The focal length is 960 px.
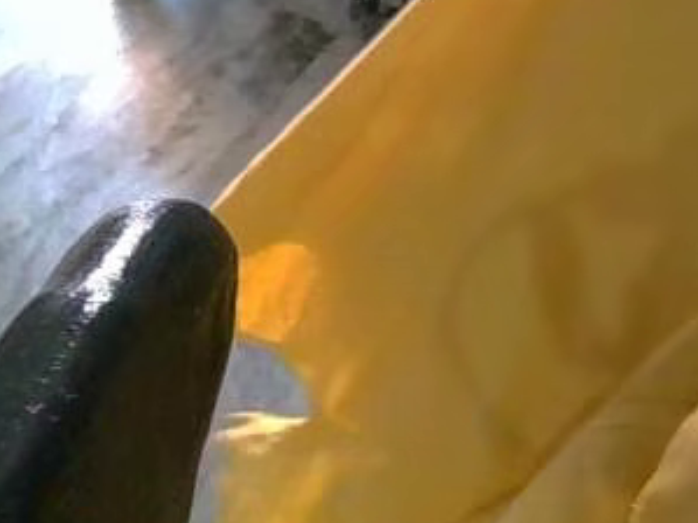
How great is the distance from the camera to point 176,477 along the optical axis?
0.088 meters

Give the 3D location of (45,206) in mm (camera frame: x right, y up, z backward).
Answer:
(-318, 60, -1062)

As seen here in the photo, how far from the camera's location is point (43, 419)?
6.7cm

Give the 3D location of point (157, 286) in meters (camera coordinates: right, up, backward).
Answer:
(-0.016, -0.002, -0.085)

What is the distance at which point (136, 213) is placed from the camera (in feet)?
0.325

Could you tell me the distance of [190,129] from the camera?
3.884ft

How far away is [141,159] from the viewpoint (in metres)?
1.135

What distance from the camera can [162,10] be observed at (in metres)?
1.345

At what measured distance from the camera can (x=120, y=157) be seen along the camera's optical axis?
1133mm

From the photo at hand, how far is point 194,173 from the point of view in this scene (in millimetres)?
1133

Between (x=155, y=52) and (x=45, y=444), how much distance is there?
126.5 centimetres

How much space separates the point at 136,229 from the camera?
3.68 inches

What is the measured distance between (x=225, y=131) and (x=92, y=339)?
1.135m

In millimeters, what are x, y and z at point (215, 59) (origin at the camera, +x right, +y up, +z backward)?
(-174, 270, -1287)
